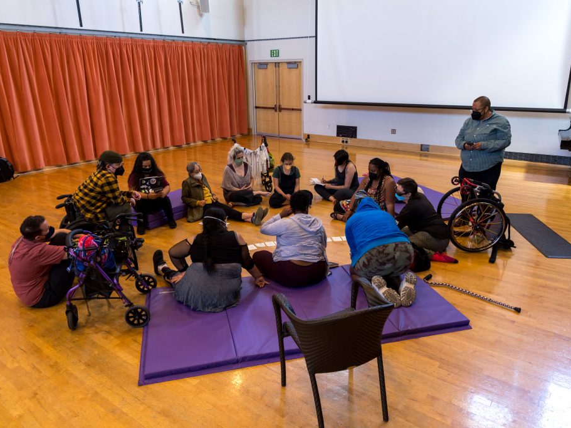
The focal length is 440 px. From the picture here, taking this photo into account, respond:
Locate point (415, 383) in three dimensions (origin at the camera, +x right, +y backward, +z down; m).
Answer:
(0.79, -2.65, 1.03)

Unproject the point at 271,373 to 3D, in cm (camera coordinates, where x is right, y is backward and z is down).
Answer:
(-9, -276, 101)

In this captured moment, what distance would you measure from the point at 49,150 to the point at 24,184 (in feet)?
3.60

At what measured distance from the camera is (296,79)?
11.0 m

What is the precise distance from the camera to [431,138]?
9262 mm

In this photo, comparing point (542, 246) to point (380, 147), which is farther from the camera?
point (380, 147)

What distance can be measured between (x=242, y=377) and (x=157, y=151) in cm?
790

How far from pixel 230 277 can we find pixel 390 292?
1.21 m

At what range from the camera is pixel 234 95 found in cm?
1147

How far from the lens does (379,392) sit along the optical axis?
8.48ft

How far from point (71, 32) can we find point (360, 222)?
23.5 feet

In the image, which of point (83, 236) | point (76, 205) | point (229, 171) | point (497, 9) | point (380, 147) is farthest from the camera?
point (380, 147)

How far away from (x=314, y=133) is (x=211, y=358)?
8.82 m

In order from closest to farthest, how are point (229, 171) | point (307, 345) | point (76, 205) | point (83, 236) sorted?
1. point (307, 345)
2. point (83, 236)
3. point (76, 205)
4. point (229, 171)

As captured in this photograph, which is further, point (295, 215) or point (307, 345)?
point (295, 215)

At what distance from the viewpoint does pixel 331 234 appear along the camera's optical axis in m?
5.04

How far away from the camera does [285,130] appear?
11.6m

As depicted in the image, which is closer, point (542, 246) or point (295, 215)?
point (295, 215)

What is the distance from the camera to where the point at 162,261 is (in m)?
3.92

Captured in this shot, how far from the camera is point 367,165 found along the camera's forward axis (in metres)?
8.39

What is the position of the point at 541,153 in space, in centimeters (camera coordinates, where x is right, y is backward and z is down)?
(471, -804, -112)

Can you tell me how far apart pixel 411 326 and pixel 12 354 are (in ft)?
9.01

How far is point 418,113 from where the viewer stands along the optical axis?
9.30 m
